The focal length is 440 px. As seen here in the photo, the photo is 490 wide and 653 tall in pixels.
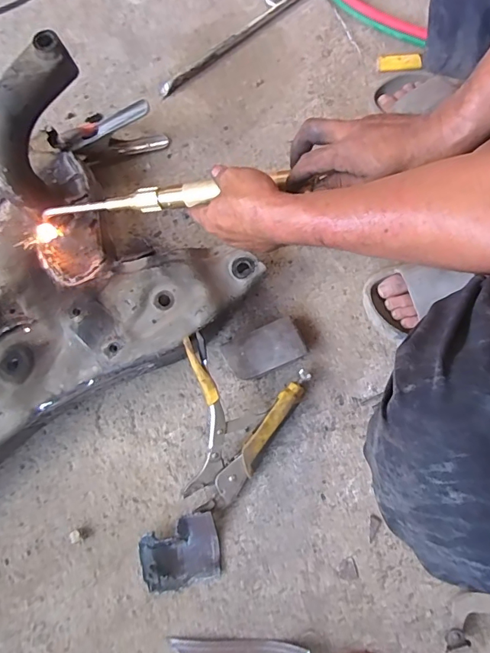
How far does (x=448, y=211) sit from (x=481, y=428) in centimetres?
16.1

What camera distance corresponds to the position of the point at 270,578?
0.552m

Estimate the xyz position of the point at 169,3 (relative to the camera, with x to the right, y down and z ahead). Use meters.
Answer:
(-0.120, -0.543, 0.759)

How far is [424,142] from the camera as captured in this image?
1.171ft

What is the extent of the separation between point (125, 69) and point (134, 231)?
282mm

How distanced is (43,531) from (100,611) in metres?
0.124

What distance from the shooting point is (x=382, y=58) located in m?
0.670

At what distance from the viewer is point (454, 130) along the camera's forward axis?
0.344 meters

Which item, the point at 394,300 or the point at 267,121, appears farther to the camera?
the point at 267,121

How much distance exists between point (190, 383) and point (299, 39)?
22.68 inches

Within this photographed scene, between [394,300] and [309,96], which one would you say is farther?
[309,96]

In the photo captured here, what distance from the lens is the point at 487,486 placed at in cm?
17.9

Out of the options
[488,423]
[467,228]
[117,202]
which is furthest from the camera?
[117,202]

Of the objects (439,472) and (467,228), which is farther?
(467,228)

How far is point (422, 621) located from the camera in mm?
511

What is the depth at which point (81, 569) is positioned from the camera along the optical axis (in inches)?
23.32

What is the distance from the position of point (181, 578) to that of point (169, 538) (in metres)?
0.051

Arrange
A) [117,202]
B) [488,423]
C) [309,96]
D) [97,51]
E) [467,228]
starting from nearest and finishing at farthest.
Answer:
[488,423] → [467,228] → [117,202] → [309,96] → [97,51]

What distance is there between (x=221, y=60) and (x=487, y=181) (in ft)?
1.933

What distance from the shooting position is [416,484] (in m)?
0.197

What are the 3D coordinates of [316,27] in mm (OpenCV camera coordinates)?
(123, -491, 712)

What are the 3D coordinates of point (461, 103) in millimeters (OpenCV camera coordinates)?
(177, -181, 338)

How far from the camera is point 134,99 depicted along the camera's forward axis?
73.1cm
